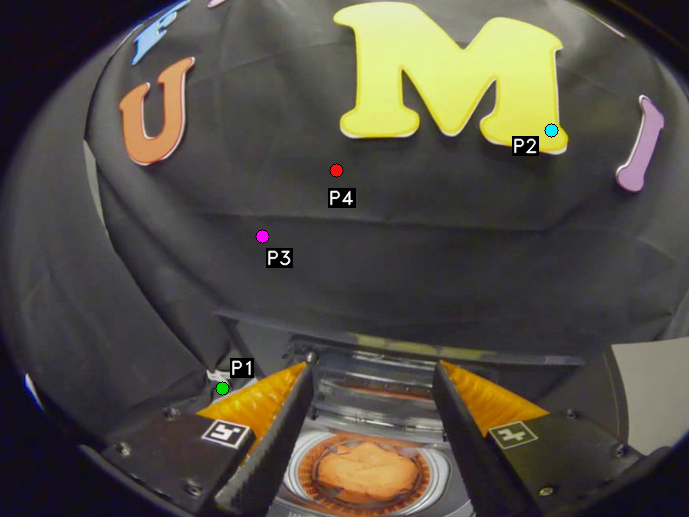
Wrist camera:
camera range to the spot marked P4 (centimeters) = 41.5
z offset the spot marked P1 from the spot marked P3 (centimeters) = 38.3
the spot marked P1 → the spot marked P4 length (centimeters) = 112.2
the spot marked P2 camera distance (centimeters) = 25.5
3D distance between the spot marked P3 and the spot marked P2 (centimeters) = 60.1
